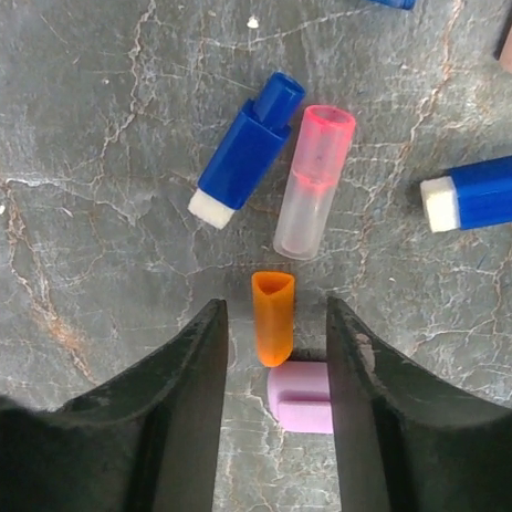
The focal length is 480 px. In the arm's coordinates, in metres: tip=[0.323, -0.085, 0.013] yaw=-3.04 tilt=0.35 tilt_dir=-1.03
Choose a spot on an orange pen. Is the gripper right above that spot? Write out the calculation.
Orange pen: at (273, 284)
Spot straight below the gripper: (276, 307)
Gap right in the image ≈ 0.000 m
Gap up in the image ≈ 0.008 m
Image right, in the arm's axes = (cos(yaw), sin(yaw)) = (cos(-3.04), sin(-3.04)) = (-0.995, -0.101)
Image up, in the arm's axes = (-sin(yaw), cos(yaw)) = (0.101, -0.995)
Move = gap right × image right + gap up × image up = 0.000 × (-0.995, -0.101) + 0.008 × (0.101, -0.995) = (0.001, -0.008) m
Goal = tip + move = (0.323, -0.085) + (0.001, -0.008) = (0.324, -0.093) m
Distance to move = √(0.001² + (-0.008)²) = 0.008 m
Lined up (within 0.02 m)? 0.008 < 0.02, so yes
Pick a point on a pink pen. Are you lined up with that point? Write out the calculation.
Pink pen: at (328, 124)
Spot straight below the gripper: (276, 307)
Gap right in the image ≈ 0.014 m
Gap up in the image ≈ 0.061 m
Image right, in the arm's axes = (cos(yaw), sin(yaw)) = (cos(-3.04), sin(-3.04)) = (-0.995, -0.101)
Image up, in the arm's axes = (-sin(yaw), cos(yaw)) = (0.101, -0.995)
Move = gap right × image right + gap up × image up = 0.014 × (-0.995, -0.101) + 0.061 × (0.101, -0.995) = (-0.008, -0.062) m
Goal = tip + move = (0.323, -0.085) + (-0.008, -0.062) = (0.315, -0.147) m
Distance to move = √((-0.008)² + (-0.062)²) = 0.063 m
Lined up (within 0.02 m)? 0.063 ≥ 0.02, so no
